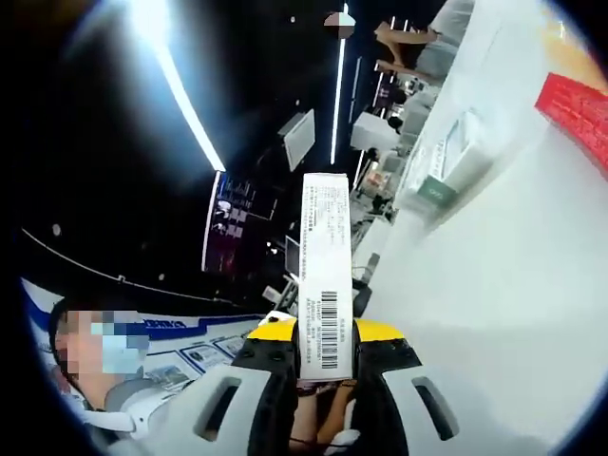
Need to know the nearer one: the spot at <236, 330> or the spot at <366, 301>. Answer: spot at <366, 301>
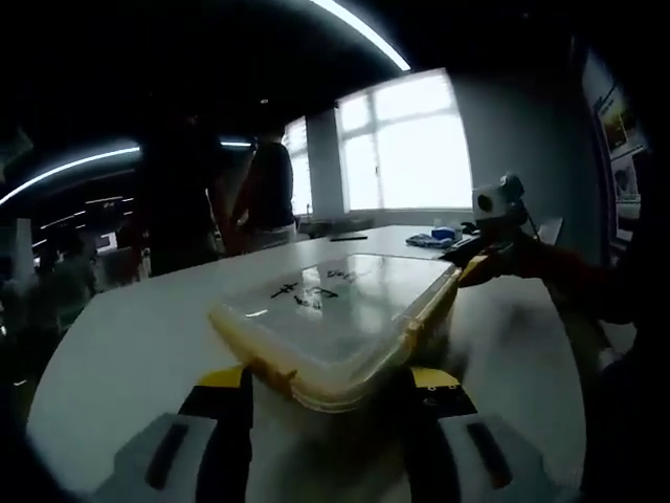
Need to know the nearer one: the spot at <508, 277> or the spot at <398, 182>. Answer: spot at <508, 277>
